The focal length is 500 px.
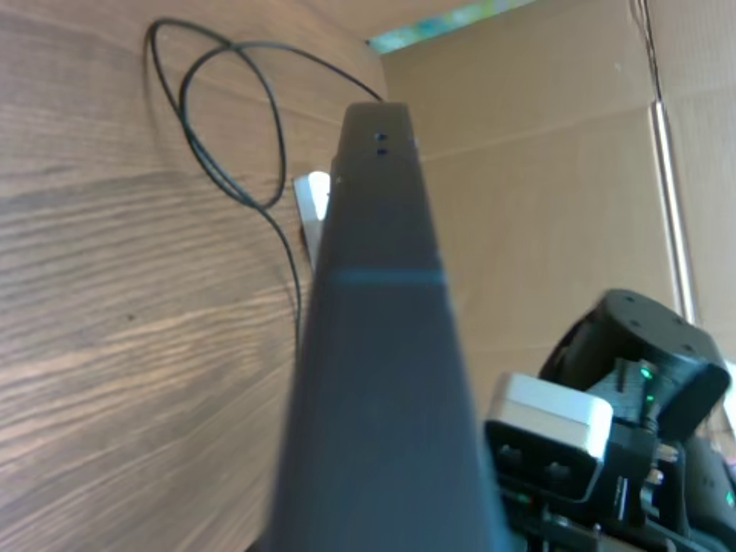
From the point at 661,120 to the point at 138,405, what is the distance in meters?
0.853

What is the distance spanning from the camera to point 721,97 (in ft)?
2.499

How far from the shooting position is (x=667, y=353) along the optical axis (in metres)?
0.230

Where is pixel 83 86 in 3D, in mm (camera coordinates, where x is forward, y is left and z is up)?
(359, 204, 136)

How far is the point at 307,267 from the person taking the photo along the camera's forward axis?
595 mm

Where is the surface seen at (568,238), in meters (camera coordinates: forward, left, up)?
(0.882, -0.358, 0.067)

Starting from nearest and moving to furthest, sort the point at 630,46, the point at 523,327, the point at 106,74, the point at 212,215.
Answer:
the point at 106,74 < the point at 212,215 < the point at 630,46 < the point at 523,327

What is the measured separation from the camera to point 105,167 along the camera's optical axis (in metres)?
0.365

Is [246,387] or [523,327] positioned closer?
[246,387]

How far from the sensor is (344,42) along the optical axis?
2.608ft

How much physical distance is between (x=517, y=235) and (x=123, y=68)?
703mm

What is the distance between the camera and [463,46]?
0.899 meters

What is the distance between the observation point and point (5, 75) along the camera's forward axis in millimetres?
310

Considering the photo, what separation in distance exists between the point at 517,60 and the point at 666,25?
0.232m

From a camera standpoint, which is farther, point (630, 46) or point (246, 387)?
point (630, 46)

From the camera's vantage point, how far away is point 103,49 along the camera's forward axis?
1.242ft

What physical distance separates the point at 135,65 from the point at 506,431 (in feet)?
1.309

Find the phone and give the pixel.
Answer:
(377, 307)
